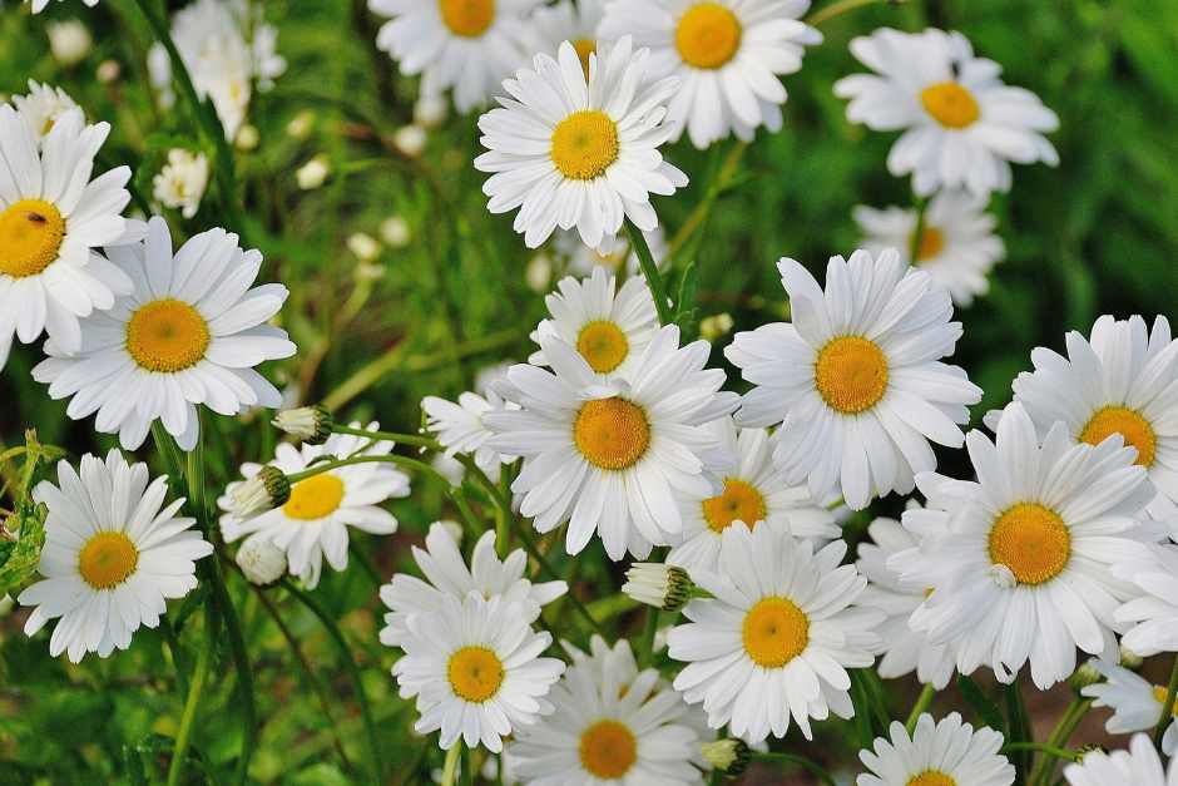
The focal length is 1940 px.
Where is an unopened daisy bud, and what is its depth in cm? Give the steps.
Position in the image: (658, 586)
Edge pixels: (625, 577), (691, 593)
Size in pixels = √((691 − 625)² + (593 − 577)²) = 68 px
Physical size ≈ 1.5 cm
Distance from the camera = focal length × physical size / size in pixels = 1940 × 1.5 / 68 = 42.8 cm
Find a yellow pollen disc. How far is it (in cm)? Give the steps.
Position in the image: (1030, 543)
Edge pixels: (998, 519), (1064, 567)
Size in pixels = √((1064 − 998)² + (567 − 519)²) = 82 px
Physical size ≈ 1.7 cm
Distance from the camera = focal length × physical size / size in pixels = 1940 × 1.7 / 82 = 40.2 cm
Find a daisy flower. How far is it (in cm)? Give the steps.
Position in the image: (1026, 550)
Edge pixels: (966, 673), (1077, 445)
Size in pixels = √((1077 − 966)² + (673 − 445)²) = 254 px
Physical size ≈ 5.3 cm
Distance from the camera = focal length × physical size / size in pixels = 1940 × 5.3 / 254 = 40.5 cm
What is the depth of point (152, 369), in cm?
42.2
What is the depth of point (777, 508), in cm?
45.7
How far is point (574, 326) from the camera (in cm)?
45.9
